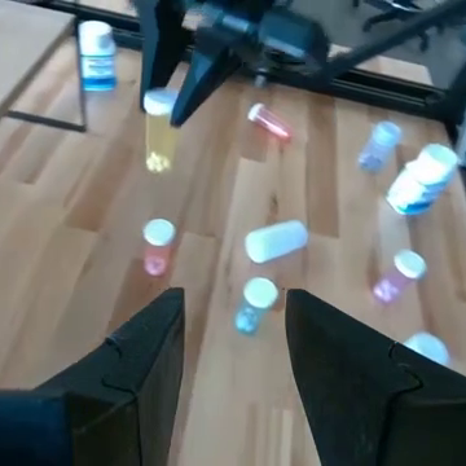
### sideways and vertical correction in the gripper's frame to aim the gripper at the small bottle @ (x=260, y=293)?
Right by 1 inch; down by 4 inches.

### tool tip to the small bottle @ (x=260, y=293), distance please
Roughly 10 inches.

